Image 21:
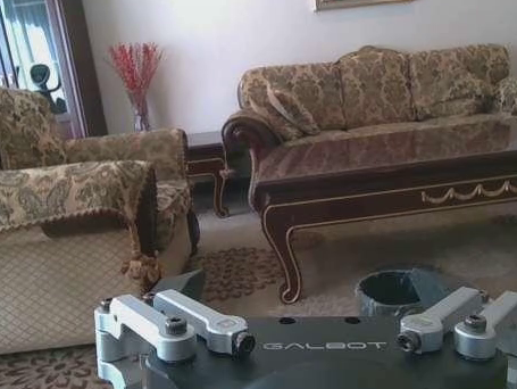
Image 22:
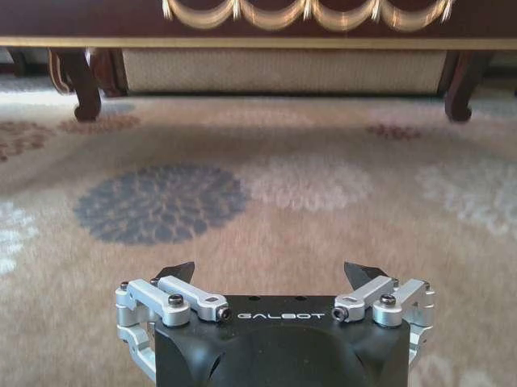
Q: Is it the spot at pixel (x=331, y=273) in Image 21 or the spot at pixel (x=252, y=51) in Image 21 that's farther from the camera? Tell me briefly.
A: The spot at pixel (x=252, y=51) in Image 21, I'd say.
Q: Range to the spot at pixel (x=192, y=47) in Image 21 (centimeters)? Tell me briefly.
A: Roughly 356 centimetres.
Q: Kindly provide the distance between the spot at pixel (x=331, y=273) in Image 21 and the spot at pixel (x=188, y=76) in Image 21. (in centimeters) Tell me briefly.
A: It comes to 225 centimetres.
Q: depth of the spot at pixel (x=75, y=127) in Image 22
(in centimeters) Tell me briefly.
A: Roughly 119 centimetres.
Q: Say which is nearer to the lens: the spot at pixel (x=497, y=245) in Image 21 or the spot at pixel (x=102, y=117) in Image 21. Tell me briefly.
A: The closer one is the spot at pixel (x=497, y=245) in Image 21.
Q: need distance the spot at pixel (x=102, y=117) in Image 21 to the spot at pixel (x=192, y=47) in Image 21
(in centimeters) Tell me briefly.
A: The distance is about 92 centimetres.
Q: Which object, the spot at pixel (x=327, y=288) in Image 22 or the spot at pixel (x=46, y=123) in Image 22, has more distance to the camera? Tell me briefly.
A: It would be the spot at pixel (x=46, y=123) in Image 22.
